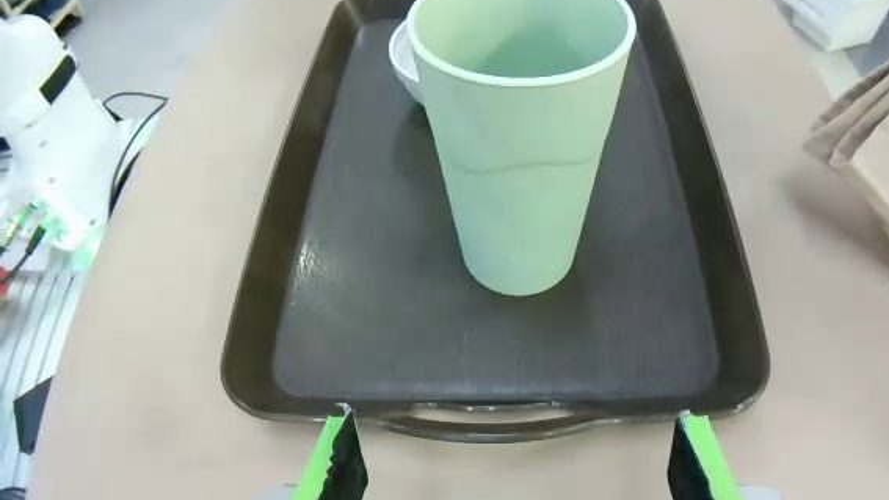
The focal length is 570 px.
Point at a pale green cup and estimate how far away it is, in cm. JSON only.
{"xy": [521, 47], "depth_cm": 24.7}
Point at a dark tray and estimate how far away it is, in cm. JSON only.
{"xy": [361, 307], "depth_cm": 31.3}
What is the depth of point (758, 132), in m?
0.389
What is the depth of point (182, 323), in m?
0.314
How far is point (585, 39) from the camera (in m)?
0.228
